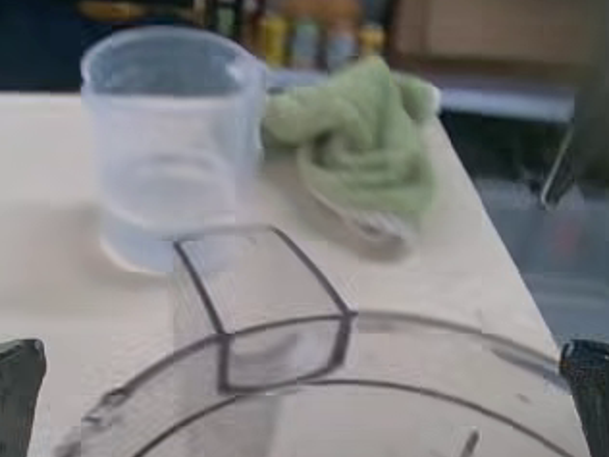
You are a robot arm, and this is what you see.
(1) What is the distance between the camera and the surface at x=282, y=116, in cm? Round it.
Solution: I'd estimate 51 centimetres.
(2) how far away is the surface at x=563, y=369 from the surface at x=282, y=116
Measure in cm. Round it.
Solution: They're about 42 centimetres apart.
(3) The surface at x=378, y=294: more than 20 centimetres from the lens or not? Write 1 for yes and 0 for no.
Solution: 1
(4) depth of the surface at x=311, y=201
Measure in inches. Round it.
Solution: Estimated at 19 inches.
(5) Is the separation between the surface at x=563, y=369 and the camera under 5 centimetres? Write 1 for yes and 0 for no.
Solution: 0
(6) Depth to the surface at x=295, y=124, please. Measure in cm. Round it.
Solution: Close to 51 centimetres.
